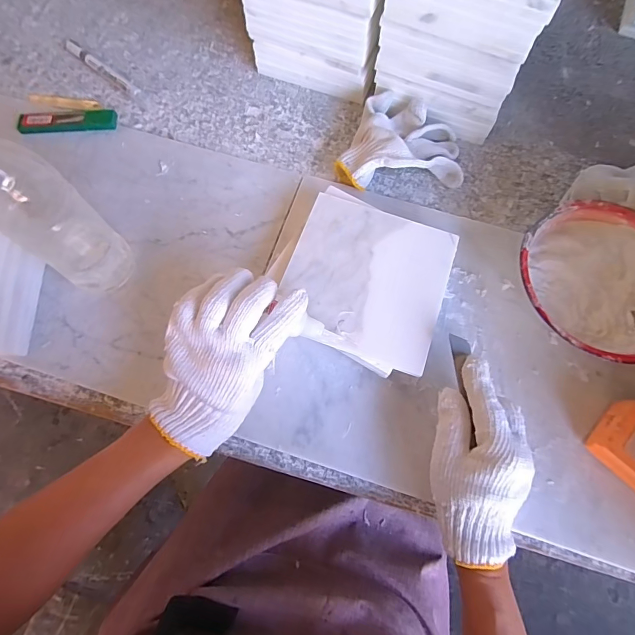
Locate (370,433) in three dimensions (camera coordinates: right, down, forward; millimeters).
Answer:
(50, 110, 376)

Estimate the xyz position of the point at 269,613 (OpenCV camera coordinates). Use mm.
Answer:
(-46, 283, 383)

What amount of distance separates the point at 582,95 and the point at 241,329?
578 millimetres

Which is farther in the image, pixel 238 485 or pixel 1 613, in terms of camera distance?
pixel 238 485

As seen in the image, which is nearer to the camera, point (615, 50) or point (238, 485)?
point (238, 485)

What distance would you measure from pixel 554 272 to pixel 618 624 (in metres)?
1.074

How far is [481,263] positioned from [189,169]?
1.168ft

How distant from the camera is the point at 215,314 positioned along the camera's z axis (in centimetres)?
29.6

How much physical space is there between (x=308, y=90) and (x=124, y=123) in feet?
0.795

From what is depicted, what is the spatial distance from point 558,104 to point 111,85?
59.9 cm

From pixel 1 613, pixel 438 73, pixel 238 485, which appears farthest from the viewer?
pixel 238 485

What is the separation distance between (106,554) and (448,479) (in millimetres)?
1069

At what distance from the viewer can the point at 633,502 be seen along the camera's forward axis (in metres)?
0.359

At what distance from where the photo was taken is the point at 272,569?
423 mm

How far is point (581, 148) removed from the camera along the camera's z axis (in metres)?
0.505

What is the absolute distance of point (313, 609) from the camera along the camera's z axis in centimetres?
39.2

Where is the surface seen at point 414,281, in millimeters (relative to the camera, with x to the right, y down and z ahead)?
(94, -35, 383)

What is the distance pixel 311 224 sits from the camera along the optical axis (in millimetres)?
401

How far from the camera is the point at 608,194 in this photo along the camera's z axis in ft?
1.383

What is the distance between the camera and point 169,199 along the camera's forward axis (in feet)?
1.493

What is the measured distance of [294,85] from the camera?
529mm

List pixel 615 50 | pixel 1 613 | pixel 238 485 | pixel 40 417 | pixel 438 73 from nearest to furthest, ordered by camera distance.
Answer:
pixel 1 613 < pixel 438 73 < pixel 238 485 < pixel 615 50 < pixel 40 417

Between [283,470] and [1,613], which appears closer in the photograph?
[1,613]
